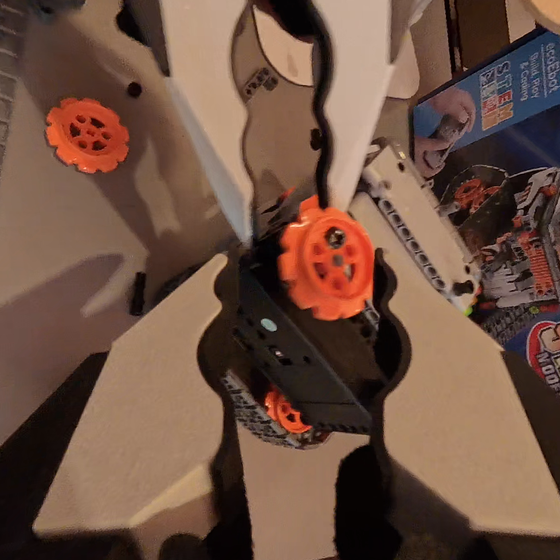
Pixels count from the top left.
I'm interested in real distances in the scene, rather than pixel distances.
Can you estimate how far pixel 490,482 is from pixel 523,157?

30.5 centimeters

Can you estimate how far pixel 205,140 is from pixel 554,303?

23.8 centimeters

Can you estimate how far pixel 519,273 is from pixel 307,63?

21.8 centimeters

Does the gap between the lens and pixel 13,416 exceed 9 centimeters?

Yes

